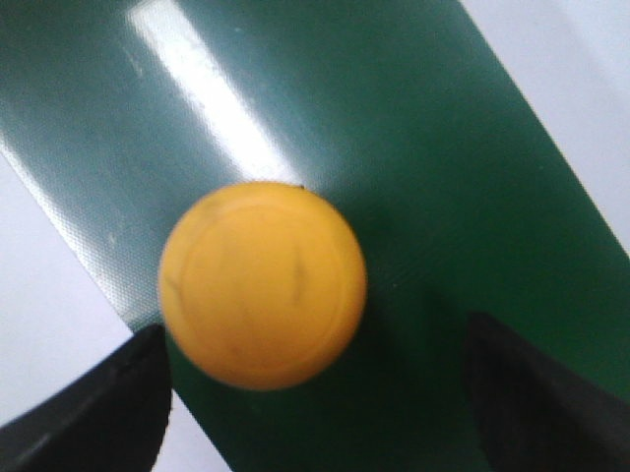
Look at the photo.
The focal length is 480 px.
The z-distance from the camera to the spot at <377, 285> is 158 millimeters.
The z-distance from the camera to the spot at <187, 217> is 112 millimeters.
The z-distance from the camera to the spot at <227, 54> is 154 millimeters.
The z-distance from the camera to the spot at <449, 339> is 159 millimeters.
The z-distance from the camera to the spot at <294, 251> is 106 millimeters.
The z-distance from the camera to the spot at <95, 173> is 153 millimeters.
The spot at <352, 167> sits 156 millimeters from the camera.
